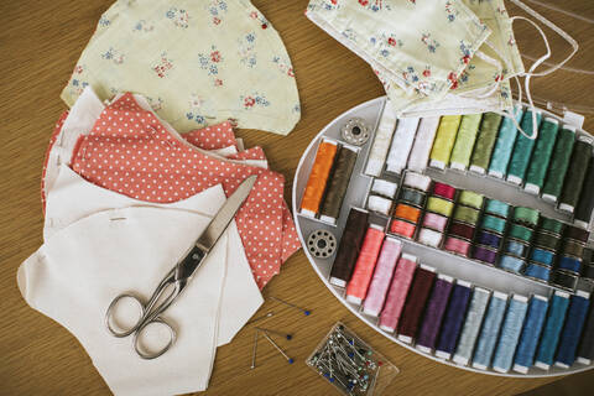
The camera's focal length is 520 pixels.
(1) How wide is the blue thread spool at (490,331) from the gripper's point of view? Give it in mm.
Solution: 11
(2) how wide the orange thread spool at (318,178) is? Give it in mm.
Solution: 12
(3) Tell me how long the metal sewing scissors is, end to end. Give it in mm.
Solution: 139
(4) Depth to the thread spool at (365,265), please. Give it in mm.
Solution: 353
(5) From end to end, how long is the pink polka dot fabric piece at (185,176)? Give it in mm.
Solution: 161
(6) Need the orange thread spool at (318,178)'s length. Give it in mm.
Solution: 52
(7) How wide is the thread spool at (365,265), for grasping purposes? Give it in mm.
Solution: 12
